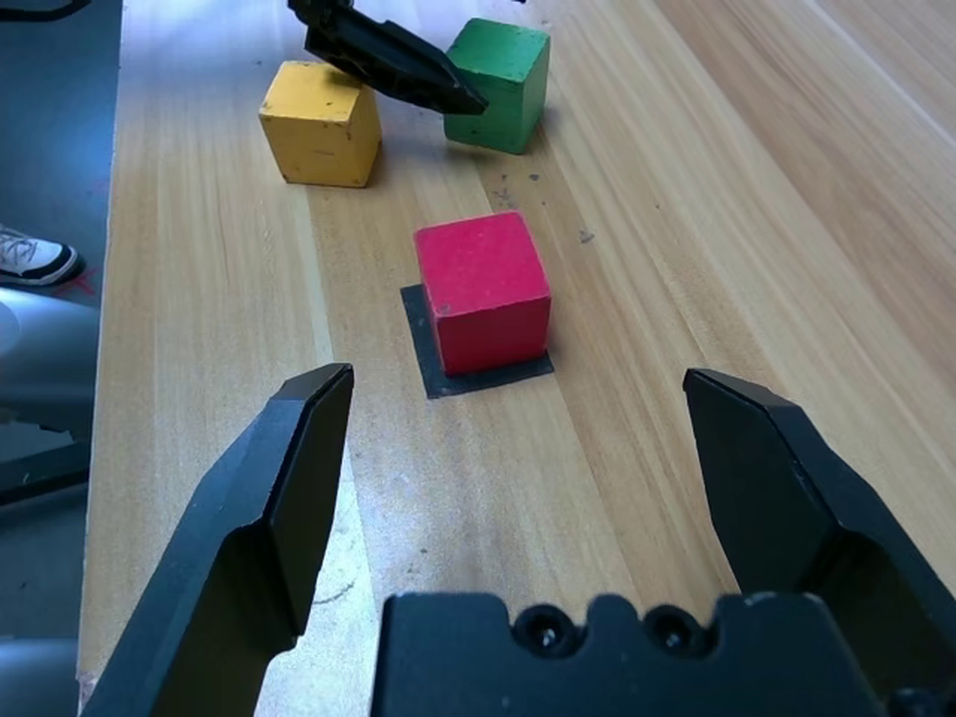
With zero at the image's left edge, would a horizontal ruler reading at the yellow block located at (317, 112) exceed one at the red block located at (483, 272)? no
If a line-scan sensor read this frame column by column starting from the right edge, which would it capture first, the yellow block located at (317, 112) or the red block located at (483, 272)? the red block
